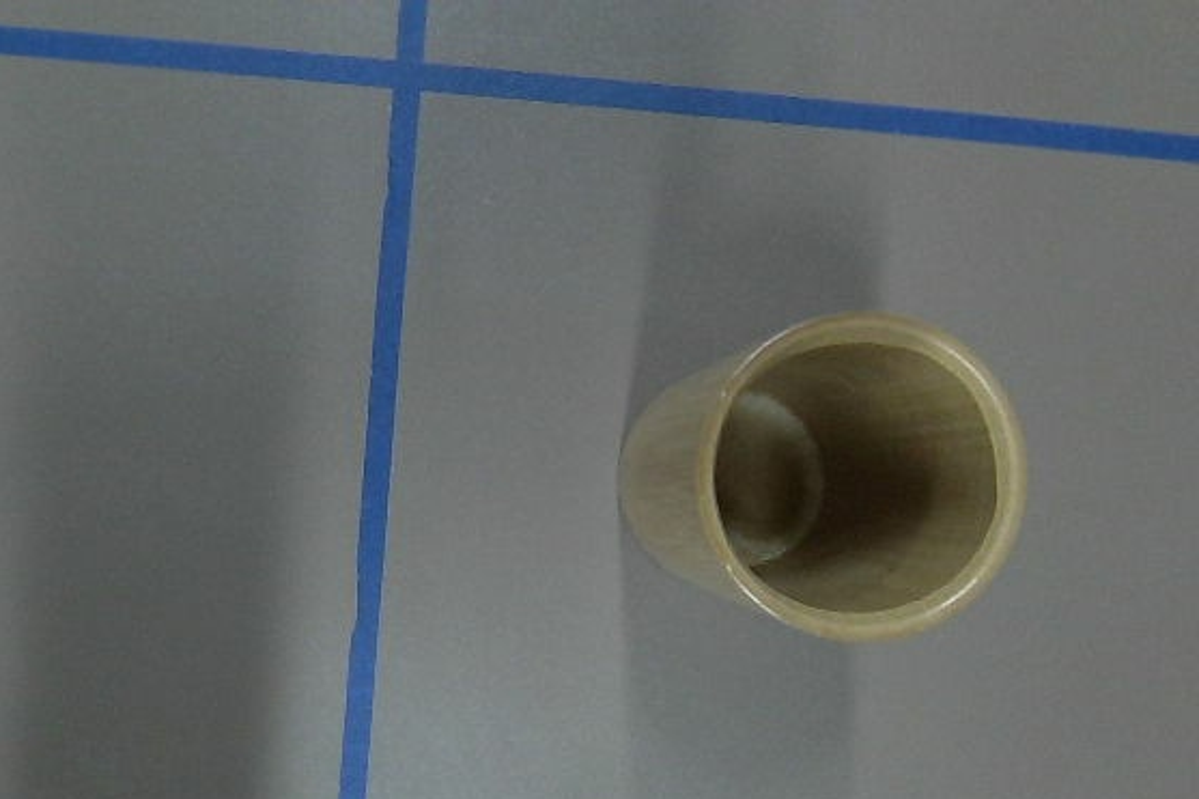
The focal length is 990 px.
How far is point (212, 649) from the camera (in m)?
0.368
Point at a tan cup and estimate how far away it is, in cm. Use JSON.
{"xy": [827, 479], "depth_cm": 36.1}
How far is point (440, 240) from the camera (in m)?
0.365
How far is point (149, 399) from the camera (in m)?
0.364
